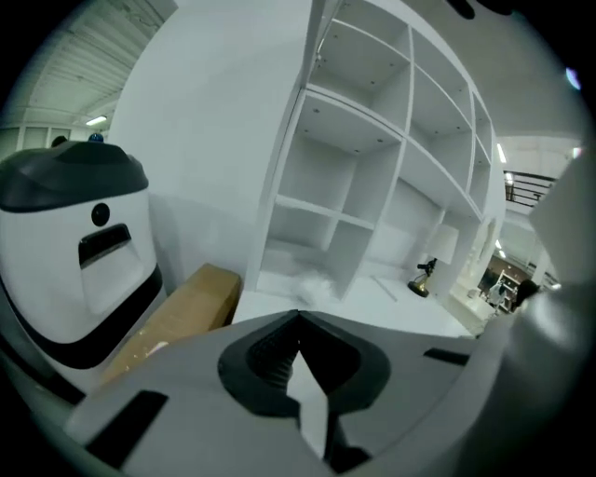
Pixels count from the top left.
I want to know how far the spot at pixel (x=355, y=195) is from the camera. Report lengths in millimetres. The depth is 462 millimetres.
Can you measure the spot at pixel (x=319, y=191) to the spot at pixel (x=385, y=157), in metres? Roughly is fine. It comes to 0.26 metres.
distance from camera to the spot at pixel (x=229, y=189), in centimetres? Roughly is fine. About 53 centimetres.
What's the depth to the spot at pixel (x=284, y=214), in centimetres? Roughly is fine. Close to 54 centimetres.
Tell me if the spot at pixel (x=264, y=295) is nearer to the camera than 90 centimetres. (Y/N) Y.
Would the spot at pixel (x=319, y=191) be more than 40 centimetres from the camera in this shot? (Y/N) Y.
